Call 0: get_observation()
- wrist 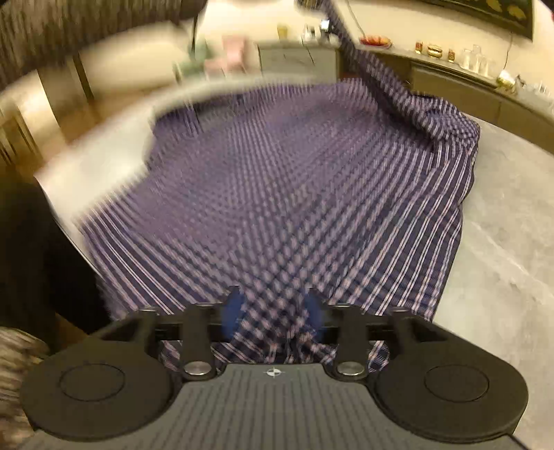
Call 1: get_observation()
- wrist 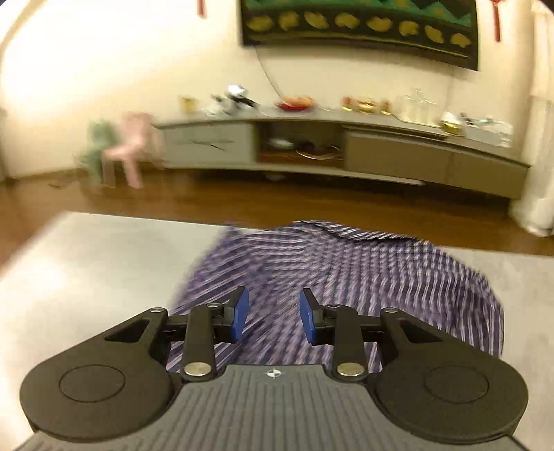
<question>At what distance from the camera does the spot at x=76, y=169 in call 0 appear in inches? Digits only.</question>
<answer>17.9</answer>
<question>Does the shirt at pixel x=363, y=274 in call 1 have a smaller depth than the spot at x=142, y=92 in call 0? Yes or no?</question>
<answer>Yes</answer>
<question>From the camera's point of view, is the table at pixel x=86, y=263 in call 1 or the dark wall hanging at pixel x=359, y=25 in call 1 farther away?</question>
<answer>dark wall hanging</answer>
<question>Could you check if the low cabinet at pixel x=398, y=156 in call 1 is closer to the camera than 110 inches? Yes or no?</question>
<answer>Yes</answer>
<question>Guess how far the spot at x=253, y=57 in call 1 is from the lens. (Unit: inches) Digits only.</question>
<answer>51.3</answer>
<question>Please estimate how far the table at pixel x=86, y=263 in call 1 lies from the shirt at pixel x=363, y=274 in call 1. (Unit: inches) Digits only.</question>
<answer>15.7</answer>
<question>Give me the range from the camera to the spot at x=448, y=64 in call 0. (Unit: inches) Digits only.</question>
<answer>40.7</answer>
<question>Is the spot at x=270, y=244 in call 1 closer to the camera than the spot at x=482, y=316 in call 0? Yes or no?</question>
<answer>No</answer>
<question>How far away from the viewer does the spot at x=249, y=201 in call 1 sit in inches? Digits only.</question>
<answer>53.5</answer>
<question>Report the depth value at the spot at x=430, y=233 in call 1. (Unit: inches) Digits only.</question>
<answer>41.1</answer>
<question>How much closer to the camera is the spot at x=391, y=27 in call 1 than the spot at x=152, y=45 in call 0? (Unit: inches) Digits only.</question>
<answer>49.1</answer>
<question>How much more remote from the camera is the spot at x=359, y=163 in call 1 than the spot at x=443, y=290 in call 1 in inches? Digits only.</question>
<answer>38.1</answer>
